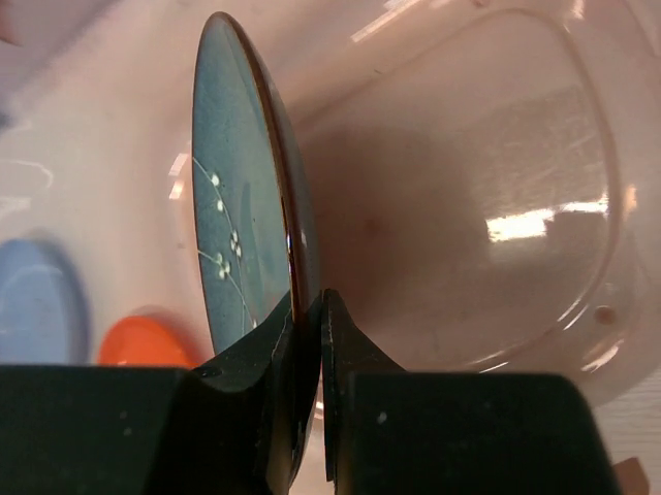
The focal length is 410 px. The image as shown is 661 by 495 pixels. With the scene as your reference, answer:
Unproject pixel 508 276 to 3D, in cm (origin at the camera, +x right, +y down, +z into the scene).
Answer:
(9.9, 1.3, 22.3)

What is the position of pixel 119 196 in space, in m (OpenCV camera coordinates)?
(-0.207, -0.056, 0.393)

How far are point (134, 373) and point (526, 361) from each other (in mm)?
231

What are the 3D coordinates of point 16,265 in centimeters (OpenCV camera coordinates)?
(-38.2, 1.4, 48.5)

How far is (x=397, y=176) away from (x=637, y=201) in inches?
4.89

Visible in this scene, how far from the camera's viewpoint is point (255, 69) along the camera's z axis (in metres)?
0.126

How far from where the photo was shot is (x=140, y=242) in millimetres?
380

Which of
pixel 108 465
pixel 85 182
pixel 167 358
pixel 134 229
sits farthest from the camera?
pixel 85 182

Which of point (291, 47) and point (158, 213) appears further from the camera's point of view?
point (158, 213)

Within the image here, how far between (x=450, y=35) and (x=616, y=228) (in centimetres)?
13.9

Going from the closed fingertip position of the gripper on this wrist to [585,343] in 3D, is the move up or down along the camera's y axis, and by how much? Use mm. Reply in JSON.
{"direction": "down", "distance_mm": 30}

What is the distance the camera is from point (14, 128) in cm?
48.8

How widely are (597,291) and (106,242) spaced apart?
1.366ft

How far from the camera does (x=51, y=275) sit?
45.8 centimetres

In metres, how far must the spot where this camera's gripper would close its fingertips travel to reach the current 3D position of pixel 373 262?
0.119

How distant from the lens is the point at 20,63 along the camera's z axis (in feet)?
1.466

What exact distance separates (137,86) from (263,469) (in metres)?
0.395

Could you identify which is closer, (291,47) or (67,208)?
(291,47)

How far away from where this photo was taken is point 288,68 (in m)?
0.288

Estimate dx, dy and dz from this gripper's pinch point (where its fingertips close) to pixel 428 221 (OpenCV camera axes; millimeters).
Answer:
(65, -36, 94)

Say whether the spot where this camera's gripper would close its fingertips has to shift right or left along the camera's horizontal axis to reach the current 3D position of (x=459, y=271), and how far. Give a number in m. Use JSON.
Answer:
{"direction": "right", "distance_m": 0.081}

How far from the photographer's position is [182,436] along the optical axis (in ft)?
0.129

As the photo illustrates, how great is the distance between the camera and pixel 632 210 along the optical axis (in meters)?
0.195

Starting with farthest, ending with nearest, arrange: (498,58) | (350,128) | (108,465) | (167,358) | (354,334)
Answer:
(167,358)
(350,128)
(498,58)
(354,334)
(108,465)

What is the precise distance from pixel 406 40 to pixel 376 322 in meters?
0.177

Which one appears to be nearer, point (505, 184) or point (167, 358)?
point (505, 184)

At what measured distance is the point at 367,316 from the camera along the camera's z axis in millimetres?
266
